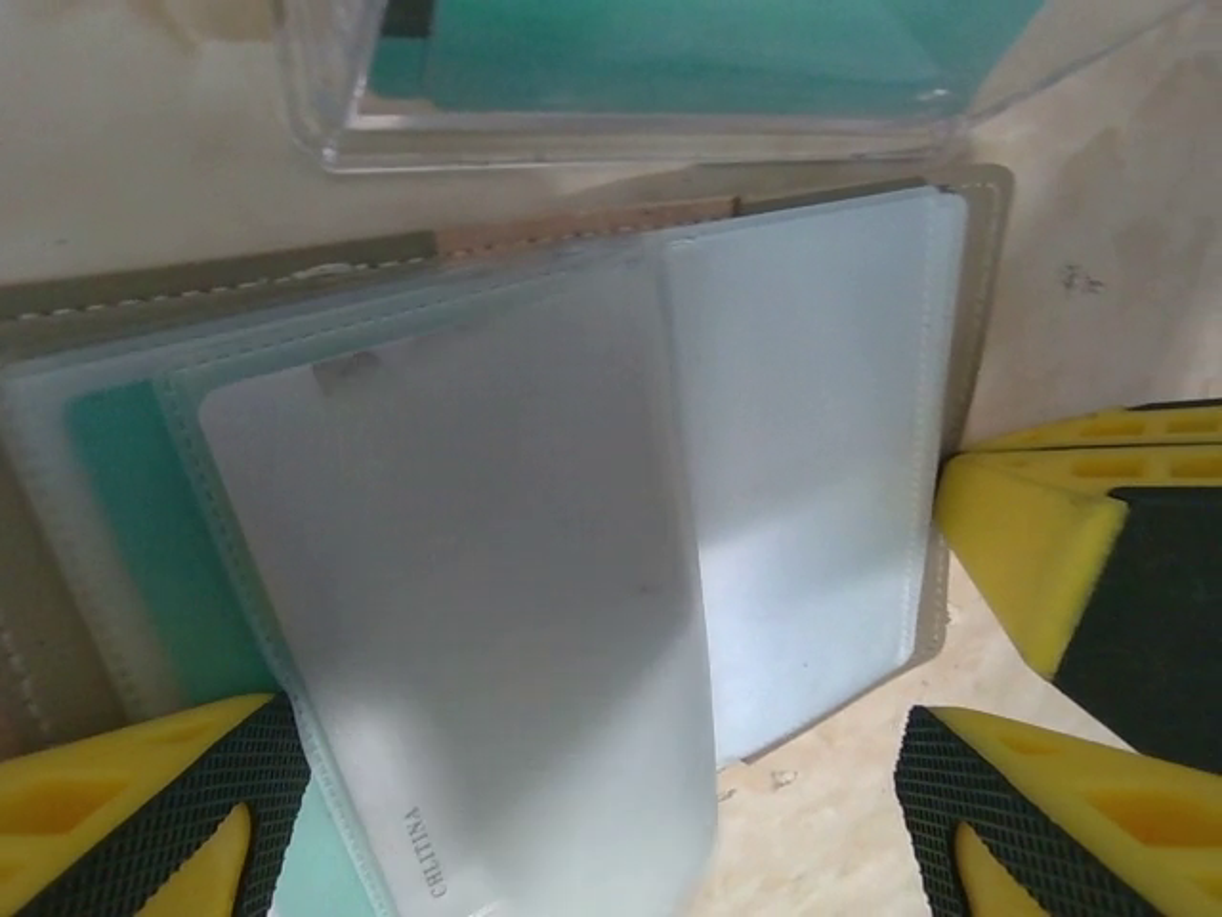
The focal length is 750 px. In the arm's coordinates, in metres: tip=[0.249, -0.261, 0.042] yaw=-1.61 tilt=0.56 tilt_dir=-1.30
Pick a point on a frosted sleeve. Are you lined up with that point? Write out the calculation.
Frosted sleeve: pixel (461, 612)
Going straight down, the gripper lands at: (549, 680)
Gap right in the image: about -0.013 m
Gap up in the image: about 0.014 m
Image right, in the arm's axes = (cos(yaw), sin(yaw)) = (cos(-1.61), sin(-1.61)) = (-0.039, -0.999)
Image up, in the arm's axes = (-sin(yaw), cos(yaw)) = (0.999, -0.039)
Move = gap right * image right + gap up * image up = -0.013 * (-0.039, -0.999) + 0.014 * (0.999, -0.039) = (0.014, 0.012) m
Target = tip + move = (0.249, -0.261) + (0.014, 0.012) = (0.263, -0.249) m
Length of the move = sqrt(0.014^2 + 0.012^2) = 0.018 m
Lined up (within 0.02 m)? 0.018 < 0.02, so yes
